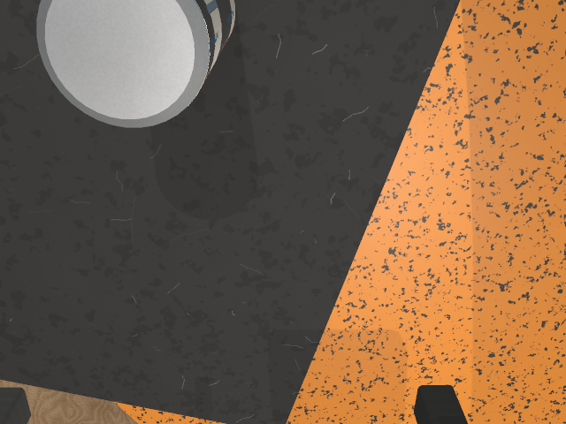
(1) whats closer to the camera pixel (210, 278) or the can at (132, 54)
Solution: The can at (132, 54) is nearer.
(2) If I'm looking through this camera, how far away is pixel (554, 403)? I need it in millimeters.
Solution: That's 414 millimeters.
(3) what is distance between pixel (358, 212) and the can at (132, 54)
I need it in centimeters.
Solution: Roughly 20.4 centimeters in a straight line.
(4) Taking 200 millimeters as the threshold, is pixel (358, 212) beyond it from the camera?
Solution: yes
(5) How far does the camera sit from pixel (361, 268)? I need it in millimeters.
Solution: It's roughly 357 millimeters from the lens.
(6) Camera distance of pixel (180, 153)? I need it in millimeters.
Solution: I'd estimate 318 millimeters.
